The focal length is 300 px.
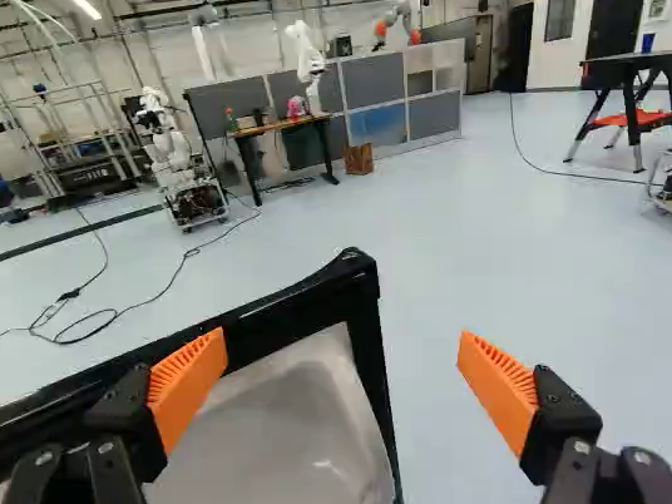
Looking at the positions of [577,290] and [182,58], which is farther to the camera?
[182,58]

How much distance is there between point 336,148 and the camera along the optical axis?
12.701ft

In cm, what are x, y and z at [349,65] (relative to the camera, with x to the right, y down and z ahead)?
(15.8, -216.0, 360.5)

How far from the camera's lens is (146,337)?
1565mm

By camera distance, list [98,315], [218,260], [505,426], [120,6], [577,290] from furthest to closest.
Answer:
[120,6] → [218,260] → [98,315] → [577,290] → [505,426]

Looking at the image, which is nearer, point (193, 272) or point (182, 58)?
point (193, 272)

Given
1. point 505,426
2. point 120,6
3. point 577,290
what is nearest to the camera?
point 505,426

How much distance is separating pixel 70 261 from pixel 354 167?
118.26 inches

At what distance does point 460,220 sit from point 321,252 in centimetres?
102.7

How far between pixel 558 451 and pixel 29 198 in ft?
24.85

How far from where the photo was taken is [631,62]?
7.406 feet

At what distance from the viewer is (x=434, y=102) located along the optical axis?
4.18m

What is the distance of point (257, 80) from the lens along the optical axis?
3.25 m

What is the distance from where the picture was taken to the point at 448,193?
2628 millimetres

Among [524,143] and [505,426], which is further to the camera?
[524,143]

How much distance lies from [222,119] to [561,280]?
330.4 cm

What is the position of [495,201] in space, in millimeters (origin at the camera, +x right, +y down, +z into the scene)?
(1253, -390, 2331)

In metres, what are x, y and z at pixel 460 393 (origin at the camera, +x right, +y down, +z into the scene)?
(0.418, 0.475, 0.964)

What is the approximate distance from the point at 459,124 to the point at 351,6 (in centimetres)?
506.5

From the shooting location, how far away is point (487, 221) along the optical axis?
6.757 ft

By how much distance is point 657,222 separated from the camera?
1.69 metres

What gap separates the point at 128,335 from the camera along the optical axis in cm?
161.3

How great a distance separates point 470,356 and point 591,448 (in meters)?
0.07
